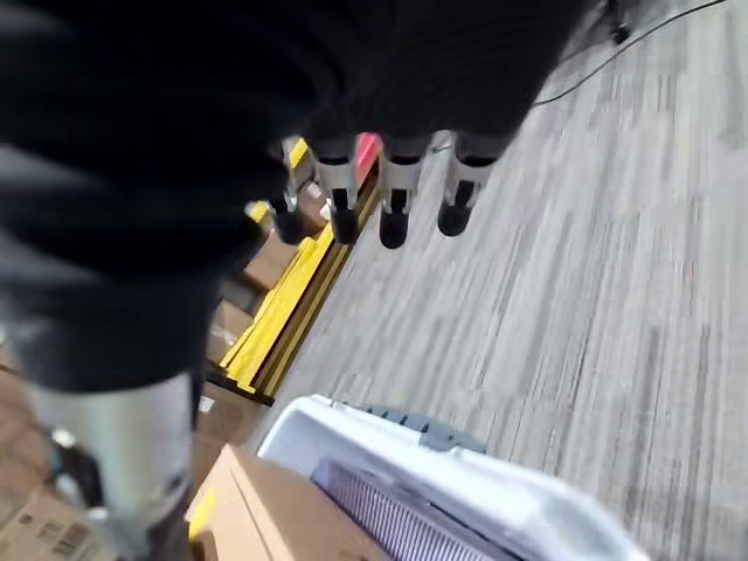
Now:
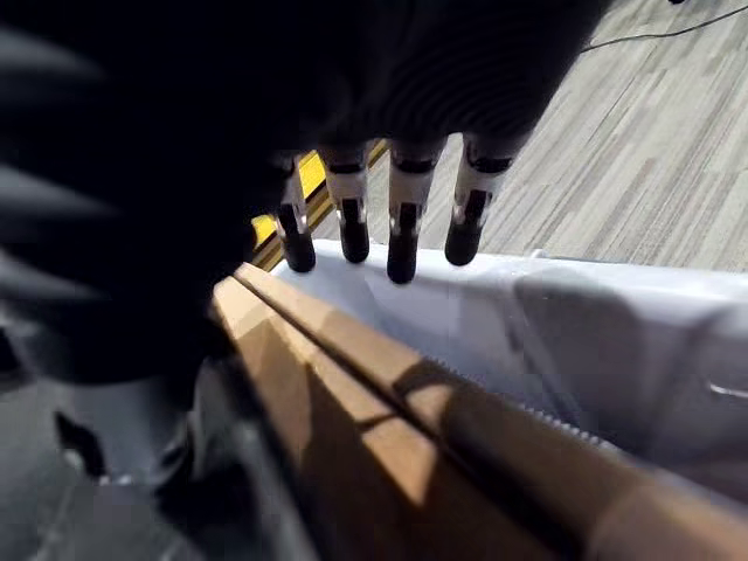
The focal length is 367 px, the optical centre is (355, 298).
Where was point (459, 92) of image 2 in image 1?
on the gripper
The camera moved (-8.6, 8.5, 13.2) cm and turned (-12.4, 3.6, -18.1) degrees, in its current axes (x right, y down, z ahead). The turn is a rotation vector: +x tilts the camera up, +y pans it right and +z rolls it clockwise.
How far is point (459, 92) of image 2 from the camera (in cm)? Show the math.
In image 1: it moves with the camera, so can't triangulate
Depth: about 6.7 cm
